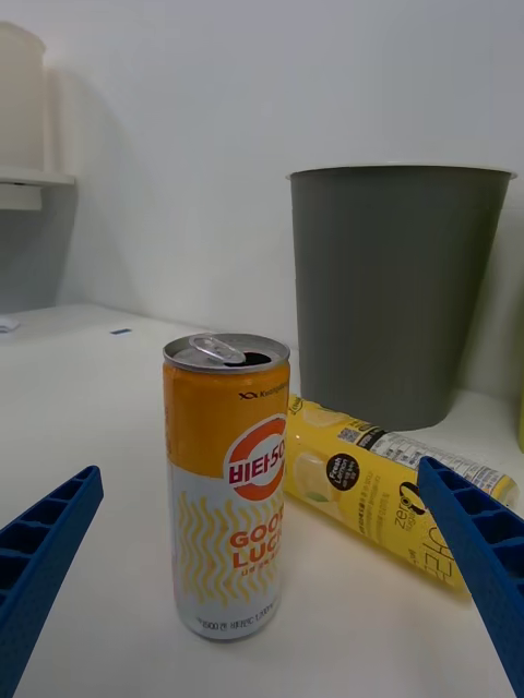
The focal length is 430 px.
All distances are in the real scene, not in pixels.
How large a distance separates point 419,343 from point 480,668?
0.777 ft

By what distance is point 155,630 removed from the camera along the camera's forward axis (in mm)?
199

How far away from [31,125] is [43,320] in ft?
1.206

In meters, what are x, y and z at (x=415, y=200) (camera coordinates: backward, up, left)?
(-0.319, 0.113, -0.116)

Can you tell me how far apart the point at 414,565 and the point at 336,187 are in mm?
272

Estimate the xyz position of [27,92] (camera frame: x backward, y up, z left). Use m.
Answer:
(-0.774, 0.472, 0.425)

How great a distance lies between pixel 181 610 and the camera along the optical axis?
0.198 metres

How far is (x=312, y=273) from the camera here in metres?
0.388

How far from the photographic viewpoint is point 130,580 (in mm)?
227

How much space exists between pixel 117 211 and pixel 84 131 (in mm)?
160

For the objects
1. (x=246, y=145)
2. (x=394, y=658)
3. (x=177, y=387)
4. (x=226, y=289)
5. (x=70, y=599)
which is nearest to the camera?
(x=177, y=387)

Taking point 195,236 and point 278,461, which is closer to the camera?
point 278,461

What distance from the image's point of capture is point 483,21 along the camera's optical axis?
16.23 inches

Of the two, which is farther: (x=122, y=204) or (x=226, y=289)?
(x=122, y=204)

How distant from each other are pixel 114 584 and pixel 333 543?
0.126 m

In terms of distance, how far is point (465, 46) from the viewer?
425mm

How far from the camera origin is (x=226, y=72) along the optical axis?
1.938 ft

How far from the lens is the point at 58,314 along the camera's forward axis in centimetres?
84.4

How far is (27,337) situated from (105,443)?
1.316ft

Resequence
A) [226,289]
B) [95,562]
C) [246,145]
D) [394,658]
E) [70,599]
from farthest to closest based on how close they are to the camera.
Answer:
[226,289], [246,145], [95,562], [70,599], [394,658]

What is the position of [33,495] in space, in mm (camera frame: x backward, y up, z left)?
(-294, -101, 157)

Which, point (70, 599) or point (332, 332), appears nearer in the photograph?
point (70, 599)

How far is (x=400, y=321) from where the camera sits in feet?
1.182
